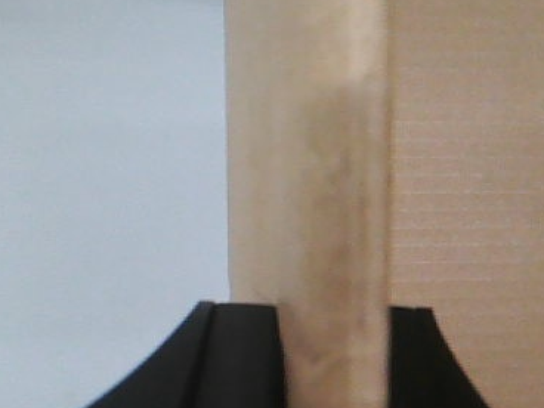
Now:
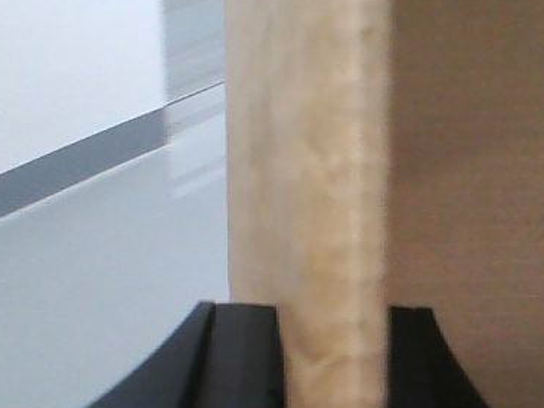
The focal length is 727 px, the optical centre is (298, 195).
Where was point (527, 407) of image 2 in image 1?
[521, 405]
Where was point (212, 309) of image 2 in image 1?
on the gripper
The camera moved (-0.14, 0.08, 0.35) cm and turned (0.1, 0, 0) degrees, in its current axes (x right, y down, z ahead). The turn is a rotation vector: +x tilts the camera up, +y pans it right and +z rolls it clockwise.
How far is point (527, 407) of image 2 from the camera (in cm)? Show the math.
Match in image 1: (521, 405)
Lens distortion: small
Corrected for the turn = (521, 405) rotated by (-0.1, 0, 0) degrees = (521, 406)
Shift in x = 521 − 527 = -6 px, too small to triangulate
Depth ≈ 32.3 cm
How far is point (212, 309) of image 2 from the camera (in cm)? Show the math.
Match in image 1: it moves with the camera, so can't triangulate
Depth ≈ 10.8 cm
